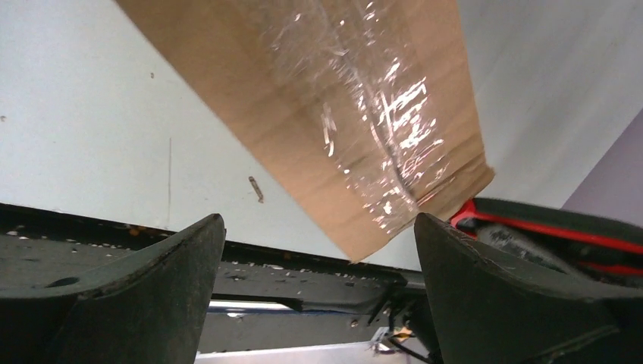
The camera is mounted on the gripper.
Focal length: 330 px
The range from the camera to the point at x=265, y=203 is 0.288 metres.
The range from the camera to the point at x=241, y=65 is 0.116 metres.
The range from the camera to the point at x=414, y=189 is 0.169 metres.
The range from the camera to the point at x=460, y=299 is 0.100 metres.
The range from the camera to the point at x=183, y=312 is 0.106 metres.
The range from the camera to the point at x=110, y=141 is 0.206 metres.
